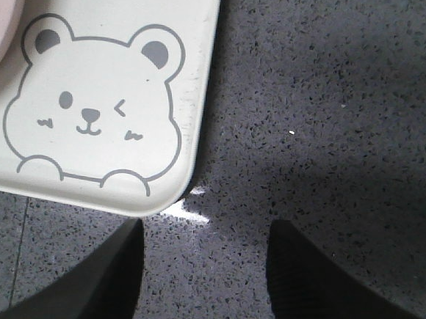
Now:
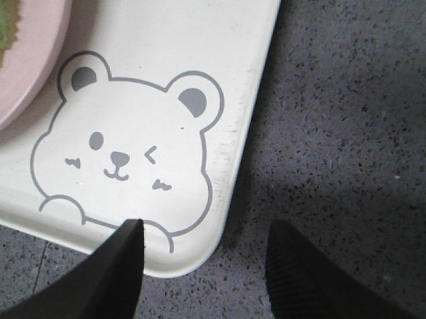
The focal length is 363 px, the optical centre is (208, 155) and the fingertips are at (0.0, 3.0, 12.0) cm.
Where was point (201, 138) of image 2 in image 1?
[166, 88]
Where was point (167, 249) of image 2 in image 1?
[144, 193]
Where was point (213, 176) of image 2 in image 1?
[181, 122]
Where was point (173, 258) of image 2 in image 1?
[149, 199]
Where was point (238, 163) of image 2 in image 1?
[202, 107]
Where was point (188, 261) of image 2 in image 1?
[163, 202]
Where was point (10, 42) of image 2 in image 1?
out of view
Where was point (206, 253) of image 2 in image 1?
[179, 190]
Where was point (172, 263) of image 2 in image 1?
[149, 206]
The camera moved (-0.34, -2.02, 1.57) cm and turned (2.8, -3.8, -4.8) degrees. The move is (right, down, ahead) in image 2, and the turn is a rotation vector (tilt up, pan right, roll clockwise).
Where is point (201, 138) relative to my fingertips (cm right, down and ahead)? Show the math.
Match in image 1: (166, 88)
Lens distortion: small
With the camera's turn undone = (166, 88) rotated by (-2.8, 3.8, 4.8) degrees = (195, 104)
Shift in y = 104 − 138 = -34 px
Pixels from centre = 104 − 155 = -51 px
Depth = (focal length × move down − pixels from centre × move ahead) ÷ shift = (363 × (-2.02) − (-51) × 1.57) ÷ (-34) = (-733.26 − (-80.07)) ÷ (-34) = -653.19 ÷ (-34) = 19.2 cm
Right of the camera = (x − centre x) × depth ÷ focal length = (201 − 208) × 19.2 ÷ 363 = -0.4 cm
Down from the camera = (y − centre y) × depth ÷ focal length = (138 − 155) × 19.2 ÷ 363 = -0.9 cm
Offset = (right, down, depth) − fingertips = (-0.4, -0.9, 19.2) − (0.0, 3.0, 12.0) = (-0.4, -3.9, 7.2) cm
If I closed now, would that point be between the fingertips? no
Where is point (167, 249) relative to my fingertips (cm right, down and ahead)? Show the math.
Match in image 1: (144, 193)
Lens distortion: small
With the camera's turn undone = (144, 193) rotated by (-2.8, 3.8, 4.8) degrees = (165, 206)
Shift in y = 206 − 249 = -43 px
Pixels from centre = 206 − 155 = 51 px
Depth = (focal length × move down − pixels from centre × move ahead) ÷ shift = (363 × (-2.02) − 51 × 1.57) ÷ (-43) = (-733.26 − 80.07) ÷ (-43) = -813.33 ÷ (-43) = 18.9 cm
Right of the camera = (x − centre x) × depth ÷ focal length = (167 − 208) × 18.9 ÷ 363 = -2.1 cm
Down from the camera = (y − centre y) × depth ÷ focal length = (249 − 155) × 18.9 ÷ 363 = 4.9 cm
Offset = (right, down, depth) − fingertips = (-2.1, 4.9, 18.9) − (0.0, 3.0, 12.0) = (-2.1, 1.9, 6.9) cm
If I closed now, would that point be between the fingertips? no
